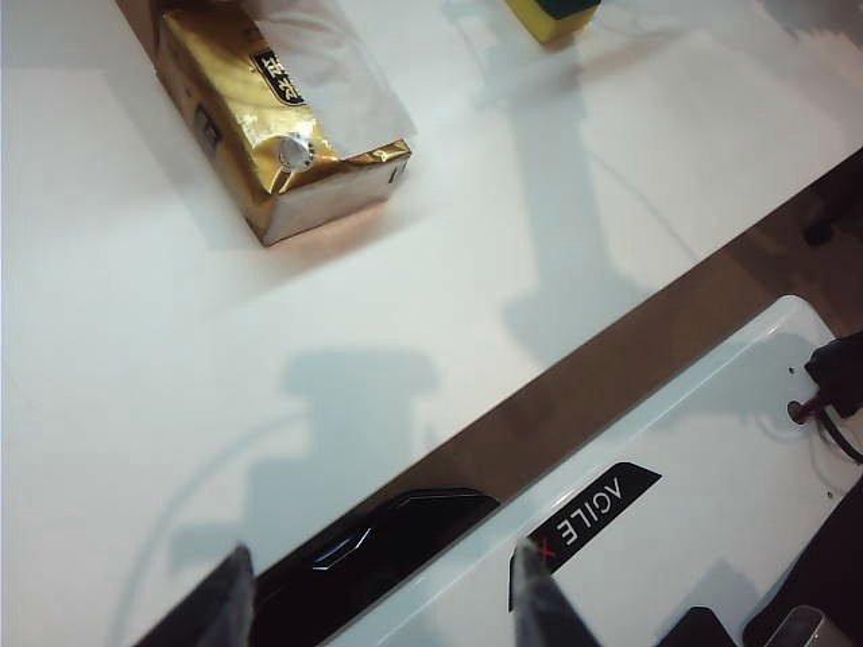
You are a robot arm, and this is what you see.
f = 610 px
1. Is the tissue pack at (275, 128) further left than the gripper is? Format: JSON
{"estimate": true}
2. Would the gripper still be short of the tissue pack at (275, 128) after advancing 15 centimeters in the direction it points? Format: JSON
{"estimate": true}
